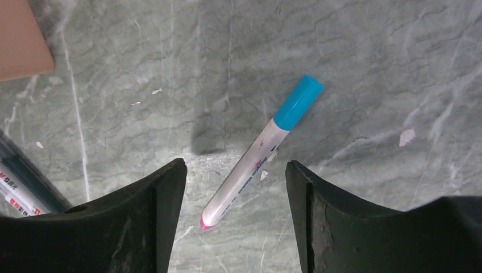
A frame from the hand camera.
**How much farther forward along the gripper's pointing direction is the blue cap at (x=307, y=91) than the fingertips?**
Around 1.7cm

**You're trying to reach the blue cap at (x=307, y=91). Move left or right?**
Right

